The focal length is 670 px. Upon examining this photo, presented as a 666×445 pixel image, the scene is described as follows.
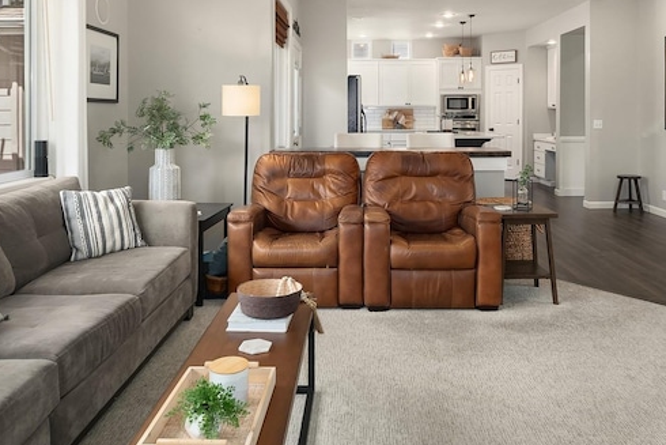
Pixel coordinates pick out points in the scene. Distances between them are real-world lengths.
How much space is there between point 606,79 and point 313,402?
24.1 feet

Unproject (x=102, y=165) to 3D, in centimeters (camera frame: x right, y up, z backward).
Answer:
(-177, 44, -522)

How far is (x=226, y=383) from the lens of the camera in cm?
180

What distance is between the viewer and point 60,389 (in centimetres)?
225

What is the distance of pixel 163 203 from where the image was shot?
164 inches

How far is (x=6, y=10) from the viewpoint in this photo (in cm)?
416

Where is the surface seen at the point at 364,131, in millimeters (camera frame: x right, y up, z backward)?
(585, 1661, -12257)

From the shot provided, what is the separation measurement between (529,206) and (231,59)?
2.76 meters

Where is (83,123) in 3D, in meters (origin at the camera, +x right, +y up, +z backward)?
(-1.64, 0.65, -4.47)

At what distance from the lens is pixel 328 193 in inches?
189

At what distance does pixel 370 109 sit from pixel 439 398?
10.4 meters

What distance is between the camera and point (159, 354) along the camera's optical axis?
3566 mm

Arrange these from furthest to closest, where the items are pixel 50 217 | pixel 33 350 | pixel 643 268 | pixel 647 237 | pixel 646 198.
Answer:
pixel 646 198
pixel 647 237
pixel 643 268
pixel 50 217
pixel 33 350

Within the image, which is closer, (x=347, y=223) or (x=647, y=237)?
(x=347, y=223)

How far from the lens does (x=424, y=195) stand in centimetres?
477

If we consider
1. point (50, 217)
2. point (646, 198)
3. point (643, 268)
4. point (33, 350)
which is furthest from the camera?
point (646, 198)

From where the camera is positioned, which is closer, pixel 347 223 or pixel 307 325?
pixel 307 325

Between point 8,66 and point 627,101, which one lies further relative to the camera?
point 627,101

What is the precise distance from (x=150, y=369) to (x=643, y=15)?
7.80 meters

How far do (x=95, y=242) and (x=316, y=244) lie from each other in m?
1.34

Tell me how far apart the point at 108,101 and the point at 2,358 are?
3.40m

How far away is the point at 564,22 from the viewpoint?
31.8 feet

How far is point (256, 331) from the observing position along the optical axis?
2487 mm
